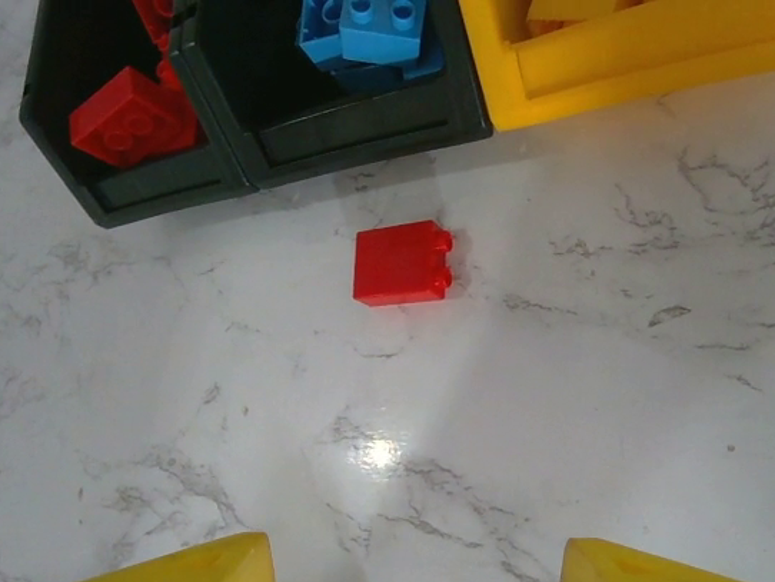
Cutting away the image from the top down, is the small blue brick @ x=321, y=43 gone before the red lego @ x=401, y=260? Yes.
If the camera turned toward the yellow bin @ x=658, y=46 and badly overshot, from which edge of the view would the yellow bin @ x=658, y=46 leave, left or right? Left.
